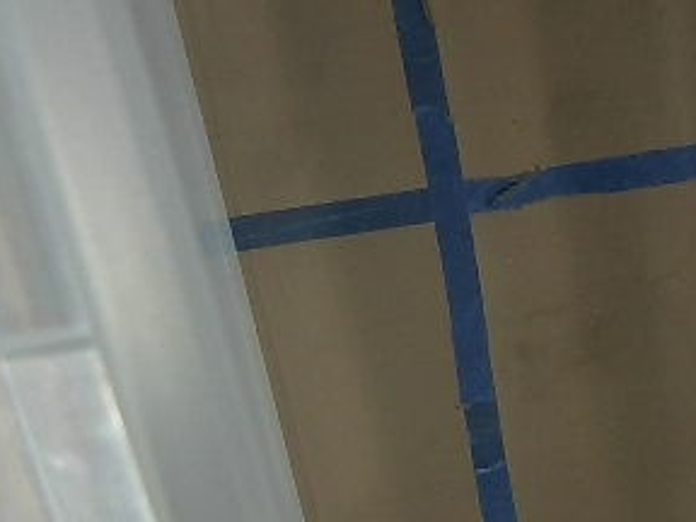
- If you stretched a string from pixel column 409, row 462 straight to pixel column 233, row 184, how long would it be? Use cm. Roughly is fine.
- Looks like 10 centimetres.
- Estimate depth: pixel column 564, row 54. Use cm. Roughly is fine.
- Maybe 30 centimetres.
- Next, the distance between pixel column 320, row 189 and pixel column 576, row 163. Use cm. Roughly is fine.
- About 7 centimetres apart.
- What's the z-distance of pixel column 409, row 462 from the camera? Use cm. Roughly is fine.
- Somewhere near 34 centimetres.
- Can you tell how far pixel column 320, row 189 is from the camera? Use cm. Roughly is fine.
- Maybe 31 centimetres.
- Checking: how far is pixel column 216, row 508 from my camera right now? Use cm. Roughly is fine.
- Depth: 16 centimetres.
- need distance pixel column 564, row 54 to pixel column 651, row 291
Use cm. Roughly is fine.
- About 7 centimetres apart.
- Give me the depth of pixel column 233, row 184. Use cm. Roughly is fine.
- 32 centimetres, roughly.
